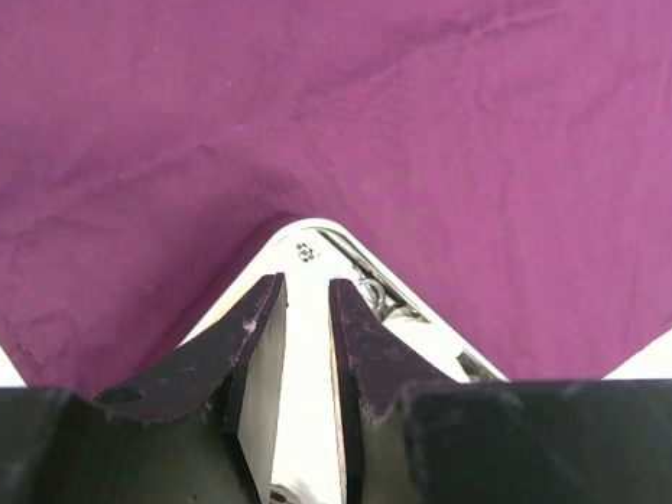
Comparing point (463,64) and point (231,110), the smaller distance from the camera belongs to point (231,110).
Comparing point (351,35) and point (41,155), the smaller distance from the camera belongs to point (41,155).
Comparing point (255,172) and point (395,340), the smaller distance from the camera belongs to point (395,340).
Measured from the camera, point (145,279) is 12.0 inches away.
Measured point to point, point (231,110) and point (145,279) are 4.0 inches apart.
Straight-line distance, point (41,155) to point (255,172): 4.2 inches.
